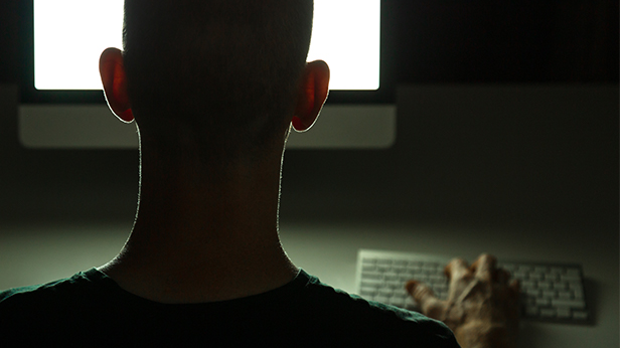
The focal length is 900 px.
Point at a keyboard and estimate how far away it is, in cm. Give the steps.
Pixel: (428, 270)
Endpoints: (357, 272), (585, 298)
Size in the image = √((585 - 357)² + (298 - 272)²) = 229 px
Actual size ≈ 29.2 cm
Depth = focal length · actual size / size in the image = 900 · 29.2 / 229 = 114.8 cm
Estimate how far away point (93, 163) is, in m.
1.562
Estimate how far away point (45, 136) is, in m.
1.391
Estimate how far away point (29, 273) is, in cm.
118.6
